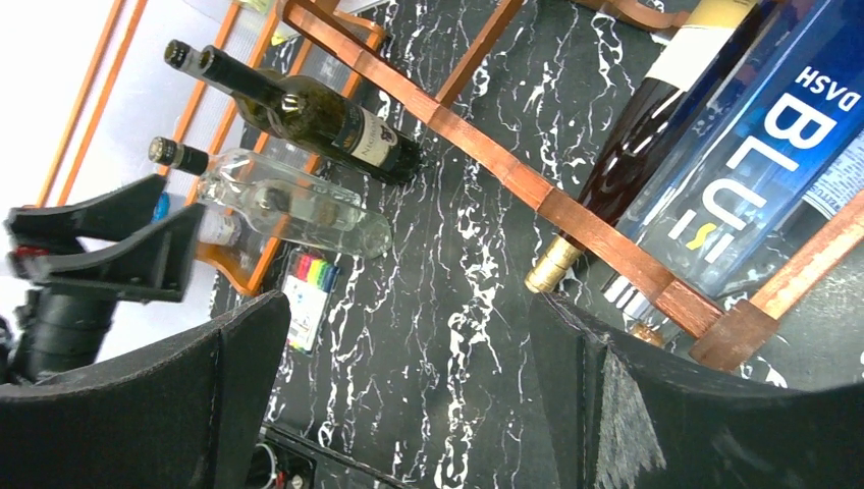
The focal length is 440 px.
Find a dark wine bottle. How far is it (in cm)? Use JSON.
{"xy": [319, 121], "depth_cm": 48.0}
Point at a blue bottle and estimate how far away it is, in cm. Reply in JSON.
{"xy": [754, 152], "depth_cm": 23.5}
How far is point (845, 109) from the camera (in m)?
0.22
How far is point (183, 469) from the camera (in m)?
0.08
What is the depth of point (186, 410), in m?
0.09
